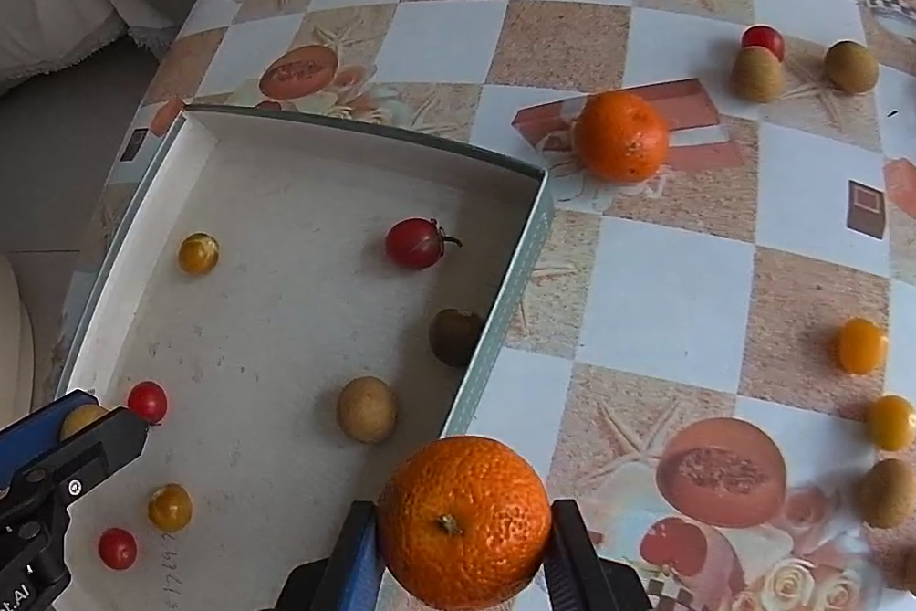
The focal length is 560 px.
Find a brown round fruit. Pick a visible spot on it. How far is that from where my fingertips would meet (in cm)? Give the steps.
Where the fingertips would meet: at (465, 532), depth ≈ 12.9 cm
Brown round fruit: at (365, 403), depth ≈ 21.2 cm
Forward = object depth - fingertip depth = 21.2 - 12.9 = 8.3 cm
Right of the fingertips ≈ -3.8 cm
Down from the fingertips ≈ -2.7 cm
Distance = √(forward² + right² + down²) = √(8.3² + (-3.8)² + (-2.7)²) = 9.5 cm
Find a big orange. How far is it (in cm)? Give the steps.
Location: (462, 510)
Edge pixels: (460, 437), (468, 610)
Span in pixels = √((468 - 460)² + (610 - 437)²) = 173 px
Real span ≈ 3.4 cm
Depth = focal length · real span / span in pixels = 560 · 3.4 / 173 = 11.0 cm
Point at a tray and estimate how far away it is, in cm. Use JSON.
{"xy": [254, 345], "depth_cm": 25.4}
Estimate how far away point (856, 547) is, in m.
0.18
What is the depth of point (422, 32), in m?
0.27
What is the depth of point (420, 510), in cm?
10.2
